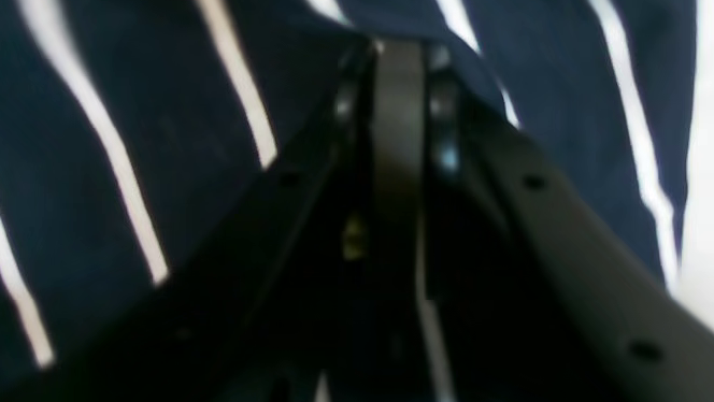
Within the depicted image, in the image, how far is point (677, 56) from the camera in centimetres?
11.6

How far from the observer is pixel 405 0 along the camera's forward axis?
0.377ft

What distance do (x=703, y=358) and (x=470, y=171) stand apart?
0.04m

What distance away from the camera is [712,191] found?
0.12m

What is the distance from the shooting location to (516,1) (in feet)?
0.38

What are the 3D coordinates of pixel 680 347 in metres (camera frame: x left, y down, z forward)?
(-0.031, 0.014, 0.056)

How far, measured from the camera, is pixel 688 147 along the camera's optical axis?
0.12 m

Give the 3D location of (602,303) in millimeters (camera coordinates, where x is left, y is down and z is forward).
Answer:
(-26, 11, 61)

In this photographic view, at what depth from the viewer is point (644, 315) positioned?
2.36 inches

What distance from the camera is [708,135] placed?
121 mm

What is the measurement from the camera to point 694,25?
11.4 cm

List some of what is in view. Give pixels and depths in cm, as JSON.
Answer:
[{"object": "t-shirt", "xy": [41, 18], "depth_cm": 11.9}]
